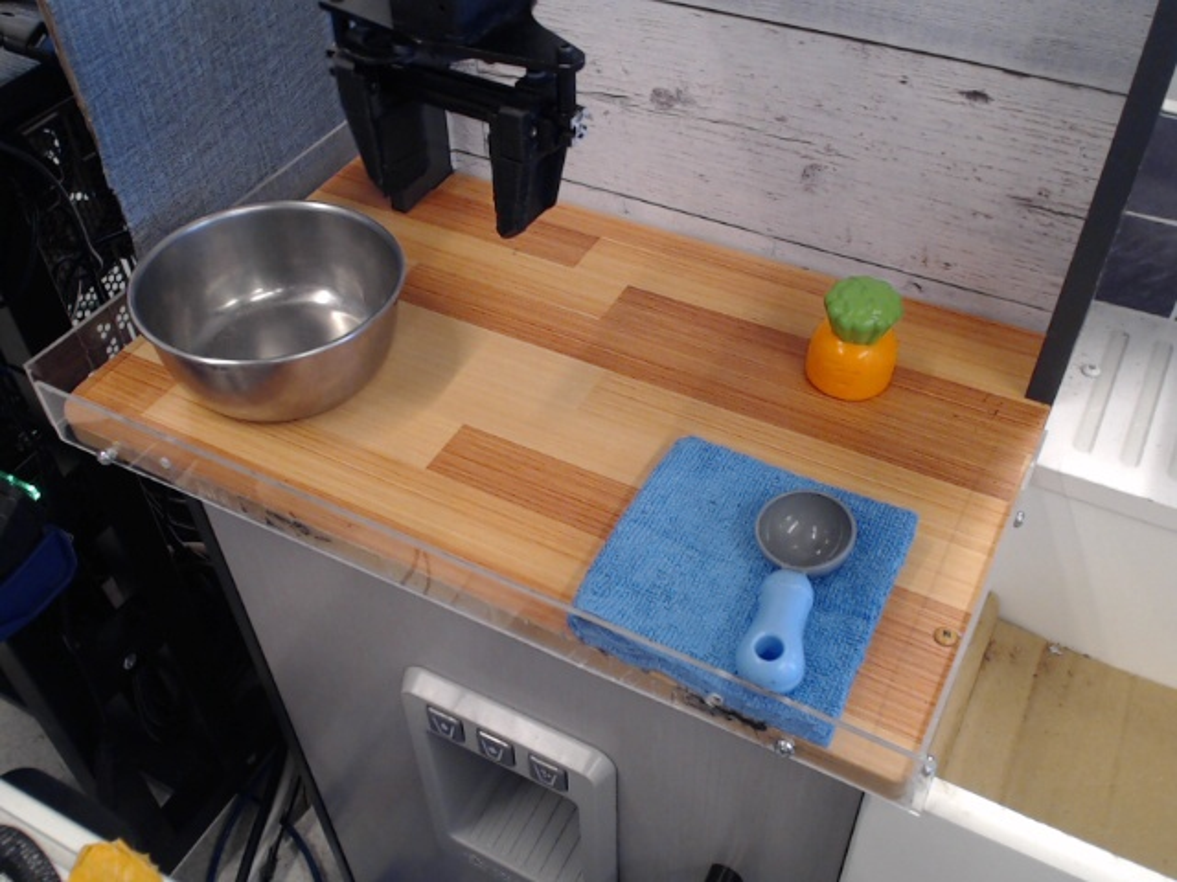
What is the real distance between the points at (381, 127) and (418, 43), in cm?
4.7
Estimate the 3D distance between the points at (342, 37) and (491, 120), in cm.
7.2
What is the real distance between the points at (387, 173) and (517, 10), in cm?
7.7
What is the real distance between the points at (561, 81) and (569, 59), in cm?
0.8
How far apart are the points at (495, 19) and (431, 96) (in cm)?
3.5
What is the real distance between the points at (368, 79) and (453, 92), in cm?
3.1
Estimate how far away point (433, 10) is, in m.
0.35
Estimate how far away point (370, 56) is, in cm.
38.3
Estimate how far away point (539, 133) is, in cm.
36.1
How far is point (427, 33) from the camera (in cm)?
35.4
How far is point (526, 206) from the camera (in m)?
0.38
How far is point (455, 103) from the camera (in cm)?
37.5
